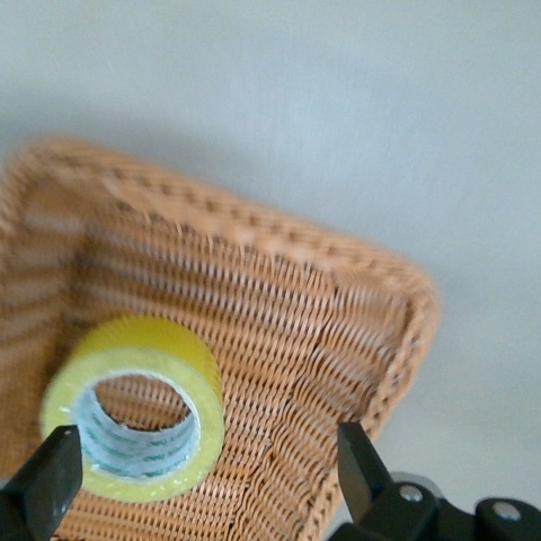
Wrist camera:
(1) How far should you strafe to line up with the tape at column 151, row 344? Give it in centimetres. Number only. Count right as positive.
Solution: -3.9
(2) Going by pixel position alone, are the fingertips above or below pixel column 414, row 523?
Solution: above
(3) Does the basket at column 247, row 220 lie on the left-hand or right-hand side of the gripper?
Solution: right
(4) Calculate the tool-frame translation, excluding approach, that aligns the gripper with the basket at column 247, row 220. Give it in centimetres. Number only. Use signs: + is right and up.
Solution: 1.6, 7.9
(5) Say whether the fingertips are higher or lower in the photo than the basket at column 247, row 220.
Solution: lower
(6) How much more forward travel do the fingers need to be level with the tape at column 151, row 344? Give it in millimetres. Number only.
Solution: 92
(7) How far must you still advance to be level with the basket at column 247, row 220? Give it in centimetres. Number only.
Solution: 6.6
